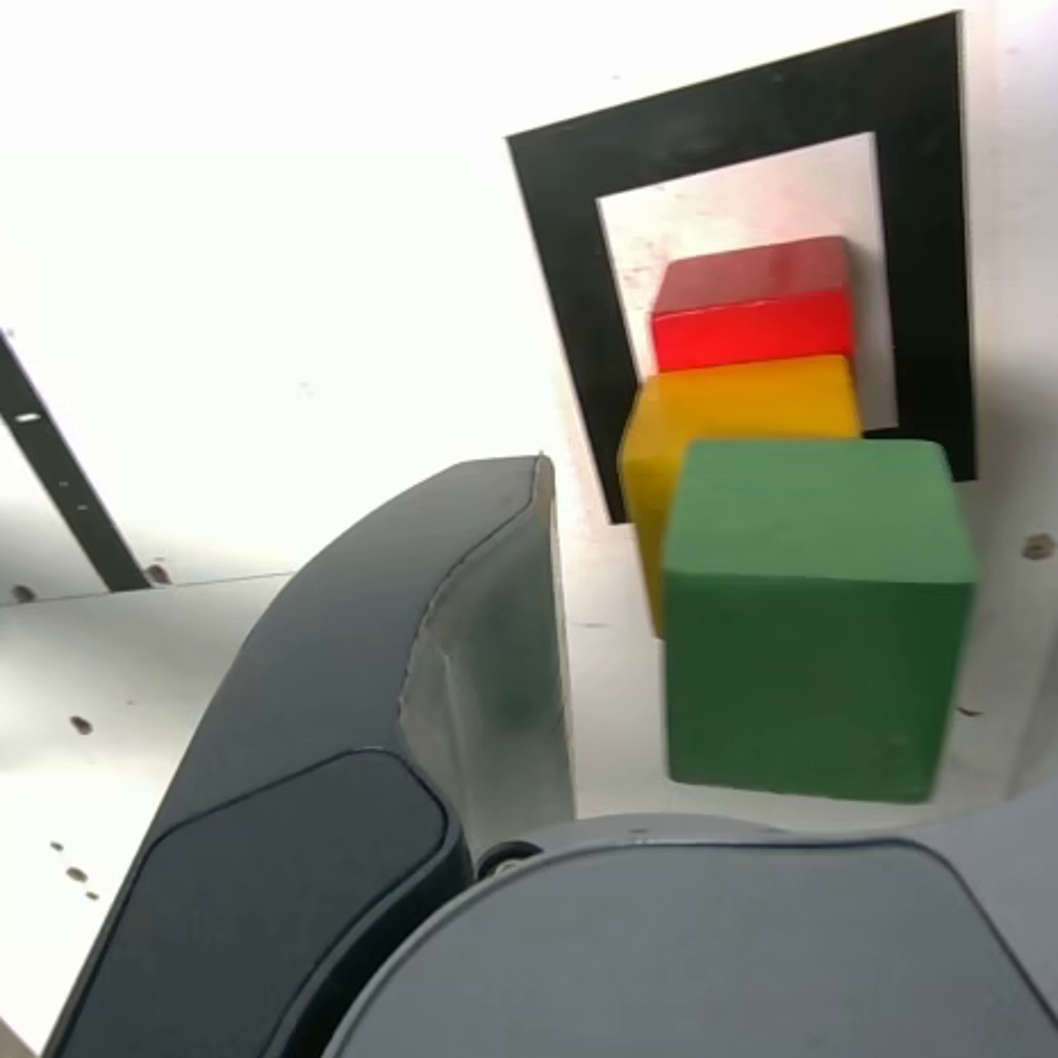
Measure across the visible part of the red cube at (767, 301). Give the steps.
Actual size: about 3.8 cm
Endpoints: (655, 310), (852, 296)
Apparent size = sqrt((852 - 655)^2 + (310 - 296)^2) = 197 px
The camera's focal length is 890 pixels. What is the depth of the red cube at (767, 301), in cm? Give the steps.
Depth = focal length * actual size / apparent size = 890 * 3.8 / 197 = 17.2 cm
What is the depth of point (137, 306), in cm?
25.3
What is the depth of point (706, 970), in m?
0.05
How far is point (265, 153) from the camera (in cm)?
22.0
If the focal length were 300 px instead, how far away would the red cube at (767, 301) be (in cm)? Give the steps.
Depth = focal length * actual size / apparent size = 300 * 3.8 / 197 = 5.8 cm
